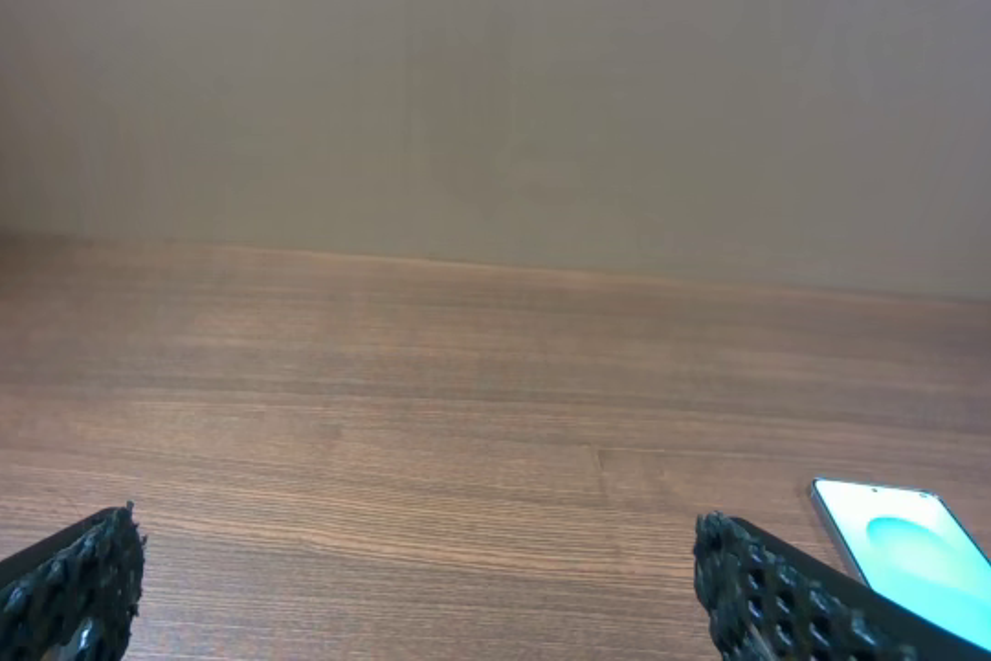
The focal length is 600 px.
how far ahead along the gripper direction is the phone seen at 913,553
6.1 in.

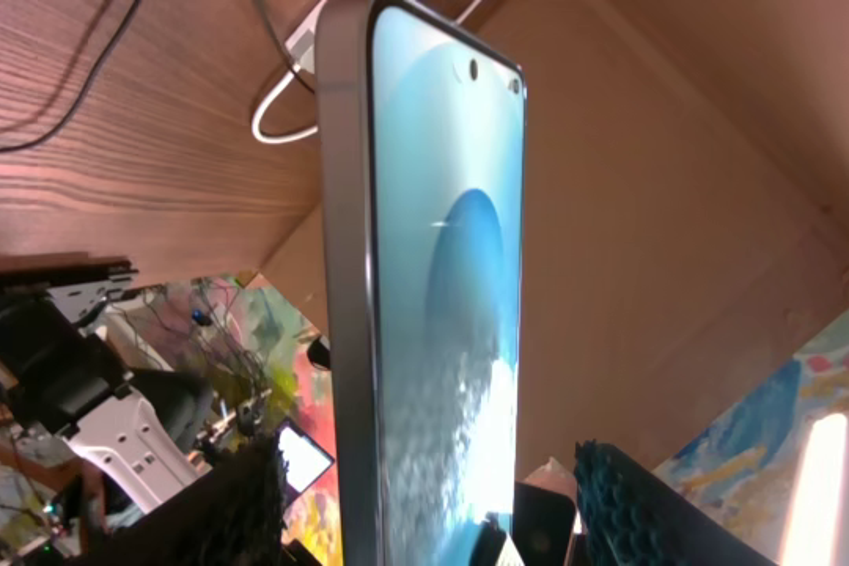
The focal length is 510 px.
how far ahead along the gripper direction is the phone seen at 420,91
0.4 in.

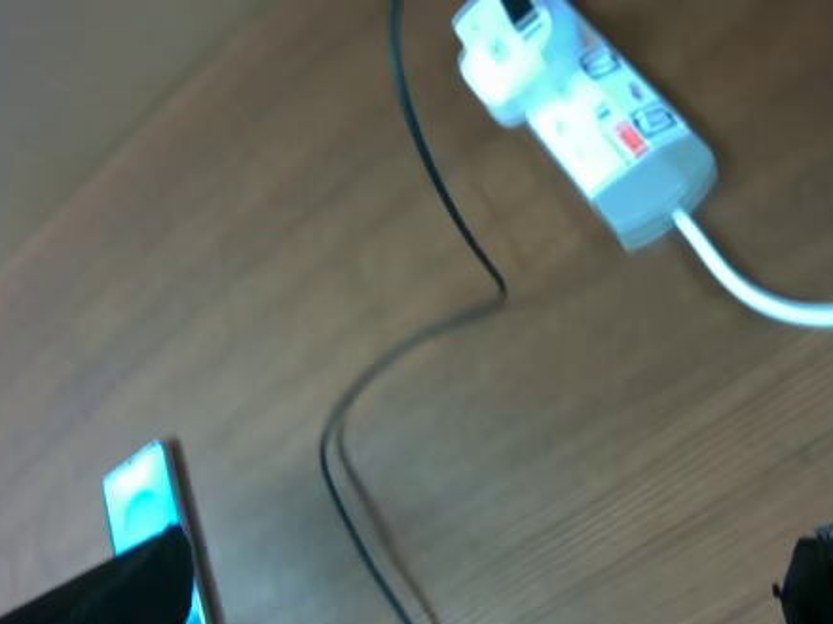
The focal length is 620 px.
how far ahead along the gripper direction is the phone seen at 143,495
11.0 in.

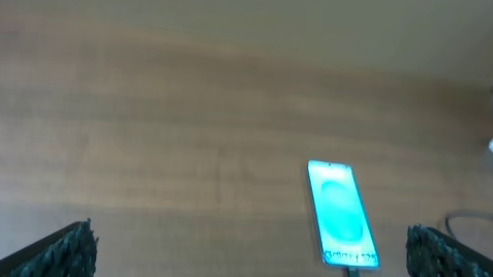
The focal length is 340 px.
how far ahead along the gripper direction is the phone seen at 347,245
8.5 in.

